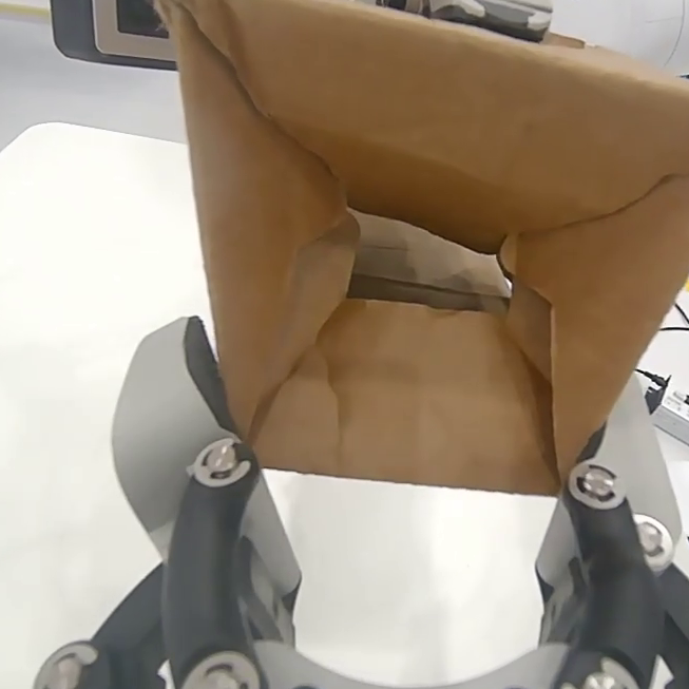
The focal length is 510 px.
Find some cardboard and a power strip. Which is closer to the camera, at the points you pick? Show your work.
Cardboard: at (372, 342), depth ≈ 10.4 cm
Power strip: at (682, 416), depth ≈ 121.0 cm
Depths: 10.4 < 121.0
Answer: cardboard
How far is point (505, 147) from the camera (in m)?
0.07
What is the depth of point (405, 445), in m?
0.10
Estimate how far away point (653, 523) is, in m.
0.09
